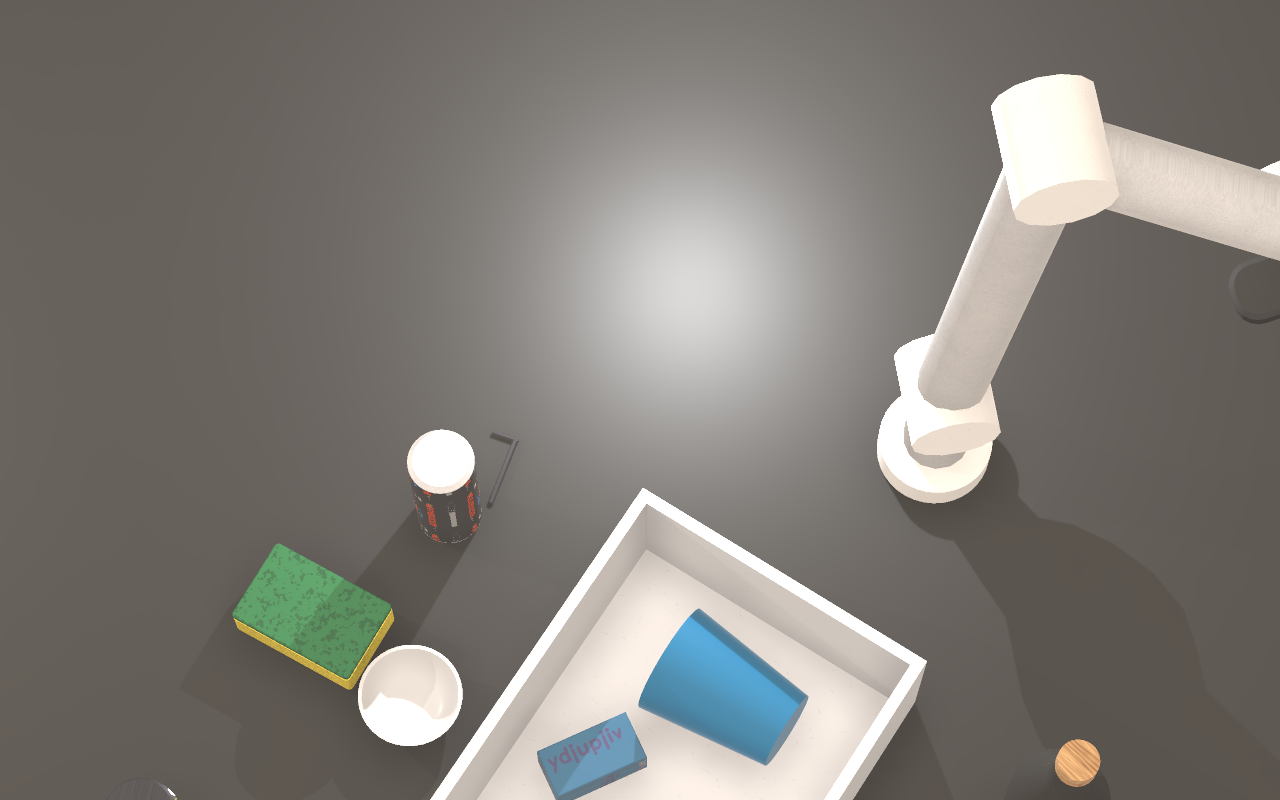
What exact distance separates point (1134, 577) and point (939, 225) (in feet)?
1.135

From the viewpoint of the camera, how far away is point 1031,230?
2.207m

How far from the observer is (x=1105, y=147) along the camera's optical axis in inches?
83.95

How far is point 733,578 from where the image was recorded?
8.489 ft

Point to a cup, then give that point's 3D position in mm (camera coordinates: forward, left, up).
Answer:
[722, 691], at (2534, -64, -226)

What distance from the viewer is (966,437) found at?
8.379ft

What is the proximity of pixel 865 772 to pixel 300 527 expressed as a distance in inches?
19.89

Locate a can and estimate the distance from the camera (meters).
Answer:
(445, 486), 2.542 meters

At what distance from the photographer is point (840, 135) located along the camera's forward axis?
279.5cm

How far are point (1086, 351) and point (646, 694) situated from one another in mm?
489

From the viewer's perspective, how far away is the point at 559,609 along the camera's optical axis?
264.7 cm

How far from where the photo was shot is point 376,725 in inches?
102.12

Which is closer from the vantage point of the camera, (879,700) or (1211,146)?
(879,700)

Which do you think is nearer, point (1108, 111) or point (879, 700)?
point (879, 700)

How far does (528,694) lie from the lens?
254.3 centimetres

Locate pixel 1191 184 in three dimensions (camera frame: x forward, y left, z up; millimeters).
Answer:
(2153, -364, 142)

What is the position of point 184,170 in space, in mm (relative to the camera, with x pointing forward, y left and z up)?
(2784, 389, 196)

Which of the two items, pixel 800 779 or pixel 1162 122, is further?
pixel 1162 122

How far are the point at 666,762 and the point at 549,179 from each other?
0.519 m
